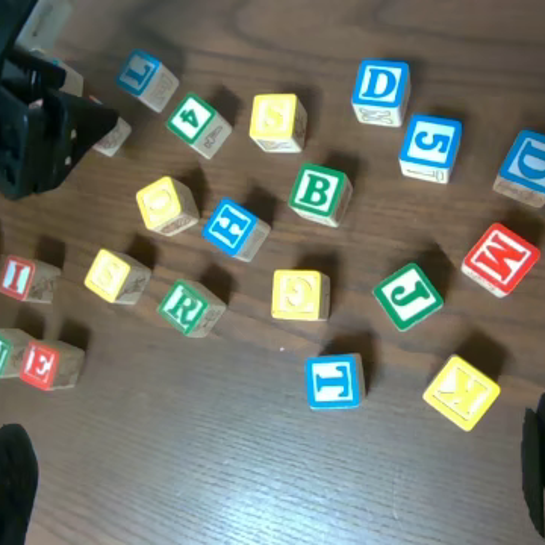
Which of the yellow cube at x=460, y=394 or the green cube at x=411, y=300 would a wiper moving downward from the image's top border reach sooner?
The green cube

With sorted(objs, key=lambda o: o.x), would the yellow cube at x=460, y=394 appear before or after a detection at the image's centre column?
After

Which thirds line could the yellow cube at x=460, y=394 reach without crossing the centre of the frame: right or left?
Right

